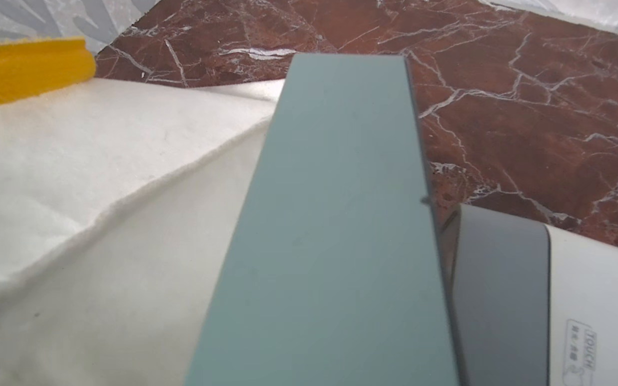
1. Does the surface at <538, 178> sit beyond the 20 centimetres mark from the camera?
Yes.
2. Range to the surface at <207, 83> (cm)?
40.2 centimetres.
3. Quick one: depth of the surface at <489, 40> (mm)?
372 millimetres.
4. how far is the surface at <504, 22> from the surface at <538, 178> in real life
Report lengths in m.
0.188 metres.
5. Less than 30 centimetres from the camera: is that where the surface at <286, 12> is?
No.
